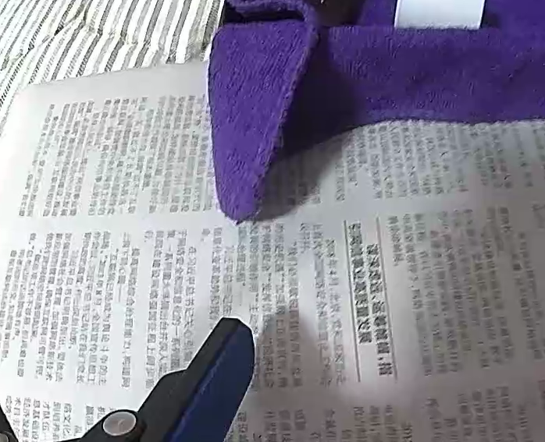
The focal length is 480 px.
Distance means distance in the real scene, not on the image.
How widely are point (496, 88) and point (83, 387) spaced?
0.165 metres

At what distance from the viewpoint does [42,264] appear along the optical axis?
0.159 meters

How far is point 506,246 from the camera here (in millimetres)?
135

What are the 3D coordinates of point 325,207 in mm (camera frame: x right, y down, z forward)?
(17, -4, 153)

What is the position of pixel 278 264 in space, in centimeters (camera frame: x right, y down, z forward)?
(0.2, 1.3, 14.6)

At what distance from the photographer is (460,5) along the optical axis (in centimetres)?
14.8

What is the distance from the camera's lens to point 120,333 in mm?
143

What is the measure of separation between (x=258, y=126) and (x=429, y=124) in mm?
65

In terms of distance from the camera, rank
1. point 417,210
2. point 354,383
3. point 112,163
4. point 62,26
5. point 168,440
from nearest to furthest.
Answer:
1. point 168,440
2. point 354,383
3. point 417,210
4. point 112,163
5. point 62,26

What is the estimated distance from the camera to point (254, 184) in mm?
138

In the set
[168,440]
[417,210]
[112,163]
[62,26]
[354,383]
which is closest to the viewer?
[168,440]

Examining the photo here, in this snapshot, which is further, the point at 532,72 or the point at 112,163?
the point at 112,163

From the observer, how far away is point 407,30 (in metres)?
0.134

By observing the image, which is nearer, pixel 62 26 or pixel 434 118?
pixel 434 118

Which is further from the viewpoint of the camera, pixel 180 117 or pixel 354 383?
pixel 180 117

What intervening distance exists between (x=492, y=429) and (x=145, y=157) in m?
0.145

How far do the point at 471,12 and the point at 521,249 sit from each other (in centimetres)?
8.6

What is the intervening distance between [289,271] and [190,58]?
11.1cm

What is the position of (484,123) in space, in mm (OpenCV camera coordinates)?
(75, -35, 157)

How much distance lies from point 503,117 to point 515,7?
69mm

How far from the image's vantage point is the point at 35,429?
0.429 feet

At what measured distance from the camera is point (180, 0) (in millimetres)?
223

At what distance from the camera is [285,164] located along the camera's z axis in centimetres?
16.3
